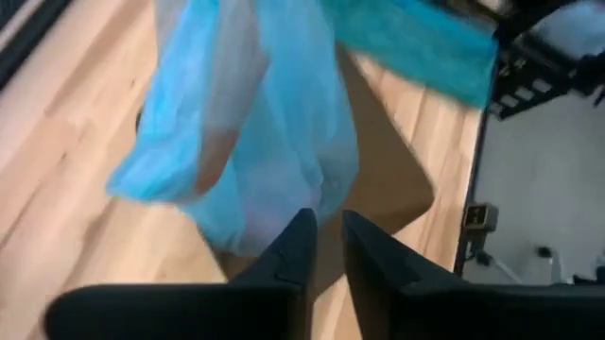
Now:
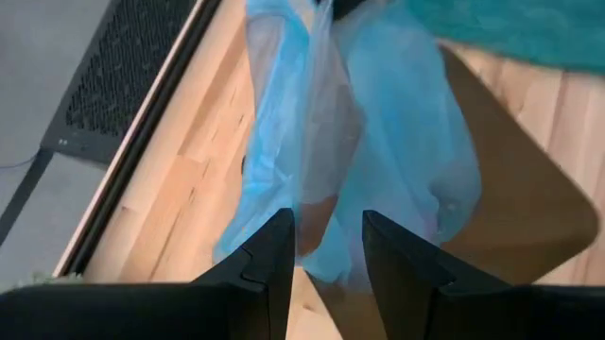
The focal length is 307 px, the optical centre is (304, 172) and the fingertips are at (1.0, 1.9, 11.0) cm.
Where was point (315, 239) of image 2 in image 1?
[211, 179]
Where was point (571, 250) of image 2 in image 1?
[415, 212]
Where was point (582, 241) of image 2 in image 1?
[423, 207]
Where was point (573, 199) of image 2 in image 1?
[418, 178]
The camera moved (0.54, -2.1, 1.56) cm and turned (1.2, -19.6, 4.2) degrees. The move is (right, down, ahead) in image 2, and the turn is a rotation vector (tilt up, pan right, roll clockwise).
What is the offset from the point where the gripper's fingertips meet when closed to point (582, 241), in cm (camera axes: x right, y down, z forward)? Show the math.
Same point in image 1: (423, 207)
Lens distortion: small
With the camera's turn undone = (423, 207) rotated by (-1.2, 19.6, -4.2) degrees = (573, 207)
Shift in y = 207 - 241 = -34 px
Pixels from centre = 207 - 172 = 35 px
Depth = (focal length × move down - pixels from centre × move ahead) / shift = (307 × (-2.1) - 35 × 1.56) / (-34) = (-644.7 - 54.6) / (-34) = -699.3 / (-34) = 20.6 cm
Right of the camera ≈ 18.9 cm
Down from the camera ≈ 4.7 cm
Offset = (right, down, depth) - fingertips = (18.9, 4.7, 20.6) - (1.0, 1.9, 11.0) = (17.9, 2.8, 9.6) cm
Between the fingers? no
